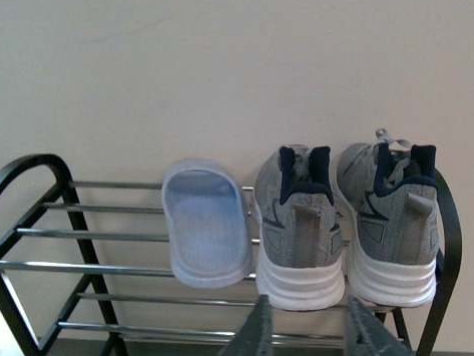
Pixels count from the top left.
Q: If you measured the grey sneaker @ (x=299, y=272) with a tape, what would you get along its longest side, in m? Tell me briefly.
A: Estimated 0.153 meters.
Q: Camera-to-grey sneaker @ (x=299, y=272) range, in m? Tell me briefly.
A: Around 0.319 meters.
